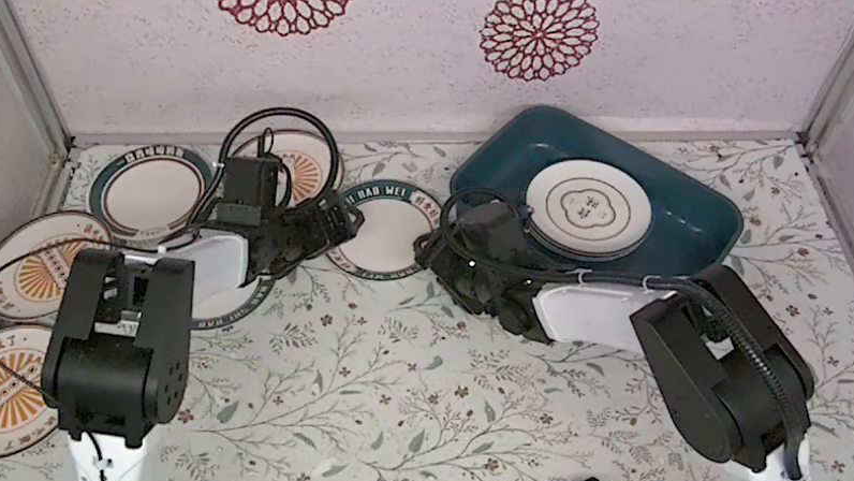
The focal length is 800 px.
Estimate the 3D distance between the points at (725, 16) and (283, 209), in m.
0.68
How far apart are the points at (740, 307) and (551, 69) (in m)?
0.66
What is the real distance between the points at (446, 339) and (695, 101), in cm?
58.5
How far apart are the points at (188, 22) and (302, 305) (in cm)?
43.2
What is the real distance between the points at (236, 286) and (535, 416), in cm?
39.5
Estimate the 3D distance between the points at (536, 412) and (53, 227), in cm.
71.0
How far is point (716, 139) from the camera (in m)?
1.26
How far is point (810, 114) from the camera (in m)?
1.26
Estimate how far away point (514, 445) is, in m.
0.93
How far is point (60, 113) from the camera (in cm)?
124.6
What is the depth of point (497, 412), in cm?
95.3
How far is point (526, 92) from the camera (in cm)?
124.4
